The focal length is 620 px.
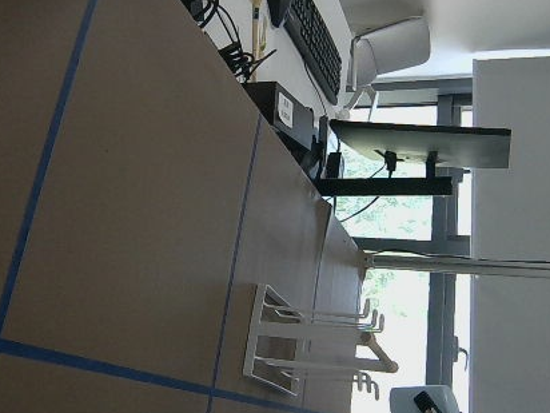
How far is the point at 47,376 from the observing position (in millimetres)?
506

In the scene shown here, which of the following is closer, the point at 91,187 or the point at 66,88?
the point at 66,88

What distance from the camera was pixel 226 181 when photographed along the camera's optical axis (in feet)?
2.692

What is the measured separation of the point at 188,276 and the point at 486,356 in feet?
7.089

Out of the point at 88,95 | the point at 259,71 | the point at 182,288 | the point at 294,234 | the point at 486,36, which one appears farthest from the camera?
the point at 486,36

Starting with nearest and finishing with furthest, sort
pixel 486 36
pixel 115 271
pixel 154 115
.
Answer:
1. pixel 115 271
2. pixel 154 115
3. pixel 486 36

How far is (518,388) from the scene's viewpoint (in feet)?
8.287

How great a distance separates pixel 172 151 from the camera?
26.97 inches

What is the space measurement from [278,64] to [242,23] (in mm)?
196

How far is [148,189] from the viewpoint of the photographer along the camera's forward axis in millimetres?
640

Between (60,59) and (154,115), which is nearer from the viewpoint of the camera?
(60,59)

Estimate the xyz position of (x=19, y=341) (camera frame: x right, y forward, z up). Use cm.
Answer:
(-19.5, 47.3, -10.3)

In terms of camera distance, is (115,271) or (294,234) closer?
(115,271)

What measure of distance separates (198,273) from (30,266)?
0.948 feet

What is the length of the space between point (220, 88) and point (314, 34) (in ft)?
2.392

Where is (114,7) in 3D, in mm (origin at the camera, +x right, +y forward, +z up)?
(-151, 569, 187)

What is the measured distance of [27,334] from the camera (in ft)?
1.582

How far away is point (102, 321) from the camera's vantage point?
1.875ft

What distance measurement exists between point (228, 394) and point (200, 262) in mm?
204

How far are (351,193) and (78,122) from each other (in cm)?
94.8

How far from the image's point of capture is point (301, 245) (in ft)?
3.679

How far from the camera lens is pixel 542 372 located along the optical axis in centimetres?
251.4

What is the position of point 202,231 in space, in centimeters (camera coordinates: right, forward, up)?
(-8.9, 75.8, -3.1)
